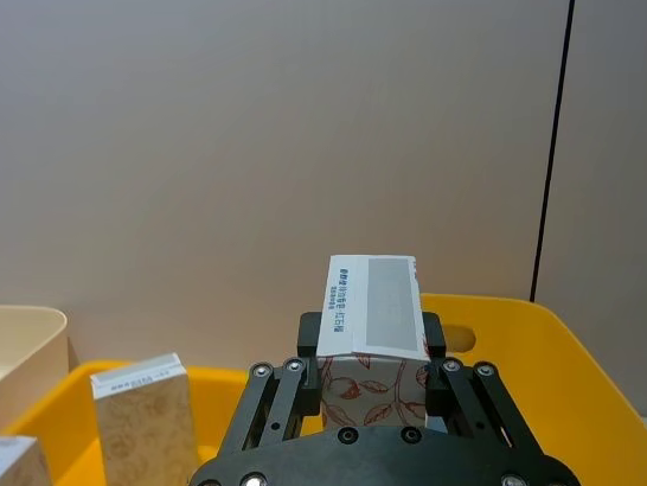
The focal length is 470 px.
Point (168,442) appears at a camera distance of 33.6 centimetres.
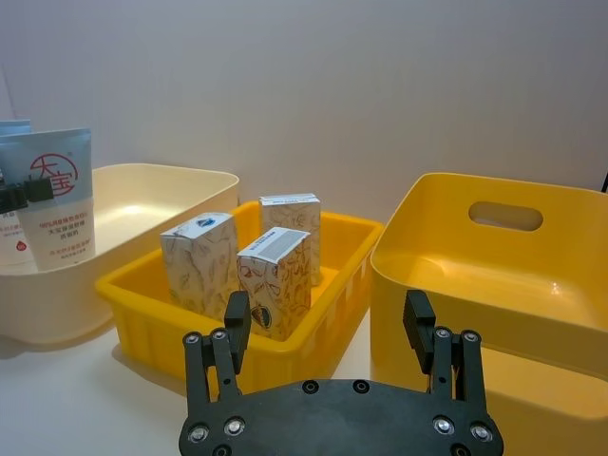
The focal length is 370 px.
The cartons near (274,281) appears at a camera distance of 26.7 centimetres.
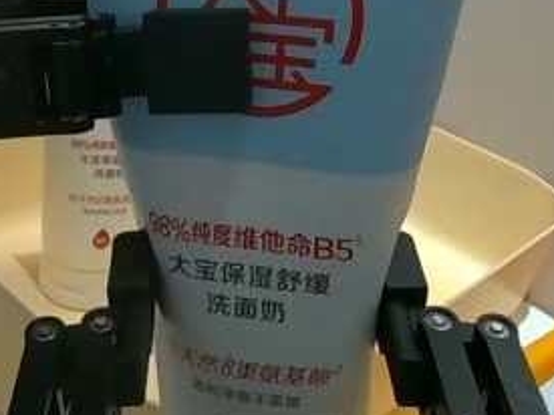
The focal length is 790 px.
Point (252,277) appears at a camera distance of 15.6 centimetres.
